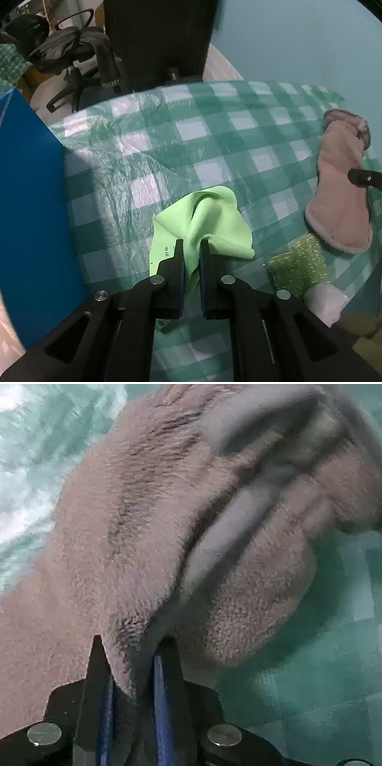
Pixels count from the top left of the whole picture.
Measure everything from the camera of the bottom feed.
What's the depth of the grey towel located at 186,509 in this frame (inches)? 4.6 in
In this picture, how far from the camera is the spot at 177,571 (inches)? 4.5 in
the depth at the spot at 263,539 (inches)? 4.9 in
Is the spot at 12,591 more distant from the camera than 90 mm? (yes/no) Yes
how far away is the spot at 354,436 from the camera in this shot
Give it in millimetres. 120 mm
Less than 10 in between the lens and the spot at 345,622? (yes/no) Yes
